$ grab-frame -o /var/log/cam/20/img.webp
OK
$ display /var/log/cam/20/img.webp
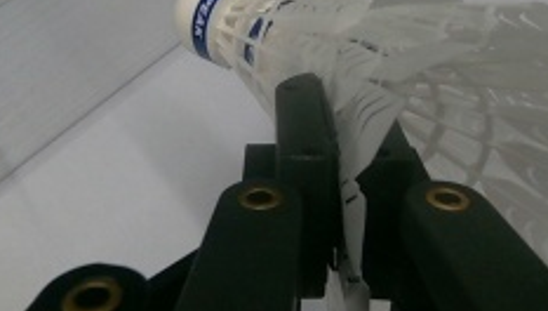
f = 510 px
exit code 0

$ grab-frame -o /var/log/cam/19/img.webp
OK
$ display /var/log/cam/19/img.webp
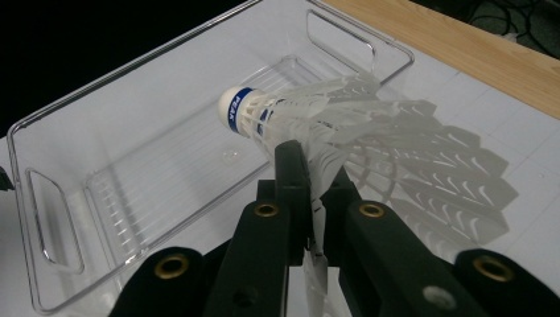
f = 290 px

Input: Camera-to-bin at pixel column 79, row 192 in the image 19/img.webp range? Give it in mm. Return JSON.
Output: {"value_mm": 267}
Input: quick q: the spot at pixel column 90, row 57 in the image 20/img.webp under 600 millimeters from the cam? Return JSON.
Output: {"value": true}
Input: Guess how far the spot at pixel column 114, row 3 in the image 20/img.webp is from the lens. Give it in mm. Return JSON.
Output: {"value_mm": 272}
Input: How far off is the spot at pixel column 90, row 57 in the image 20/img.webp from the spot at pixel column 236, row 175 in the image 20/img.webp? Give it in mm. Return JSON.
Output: {"value_mm": 107}
